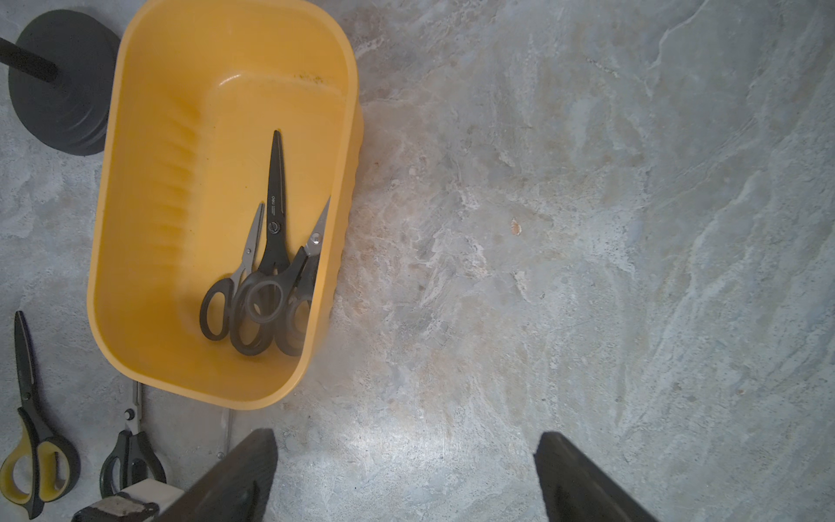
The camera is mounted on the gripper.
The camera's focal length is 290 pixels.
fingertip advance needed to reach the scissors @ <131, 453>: 11.1 cm
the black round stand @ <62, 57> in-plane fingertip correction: 29.9 cm left, 13.4 cm up
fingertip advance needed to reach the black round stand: 24.3 cm
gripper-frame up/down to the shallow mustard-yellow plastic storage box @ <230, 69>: 12.3 cm up
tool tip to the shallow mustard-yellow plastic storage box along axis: 23.0 cm
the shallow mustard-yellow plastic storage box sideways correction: 14.9 cm left
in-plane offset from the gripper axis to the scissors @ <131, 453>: 25.7 cm left, 17.3 cm down
